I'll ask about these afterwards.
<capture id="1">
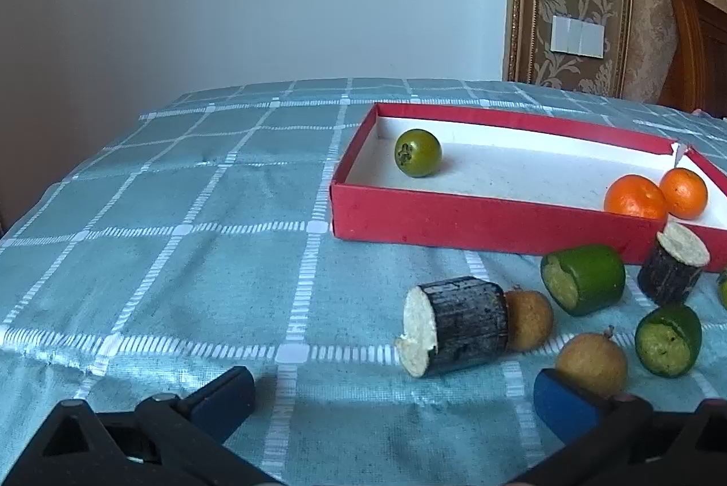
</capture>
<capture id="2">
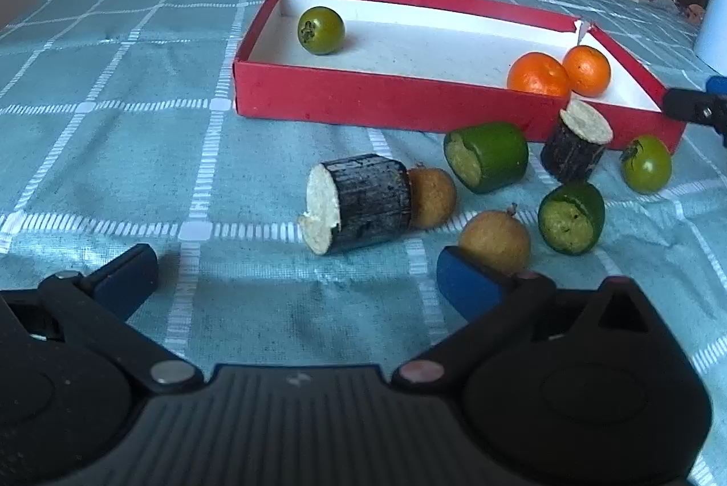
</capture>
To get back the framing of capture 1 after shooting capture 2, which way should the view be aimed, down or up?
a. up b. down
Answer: a. up
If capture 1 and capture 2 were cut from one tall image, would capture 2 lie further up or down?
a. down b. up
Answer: a. down
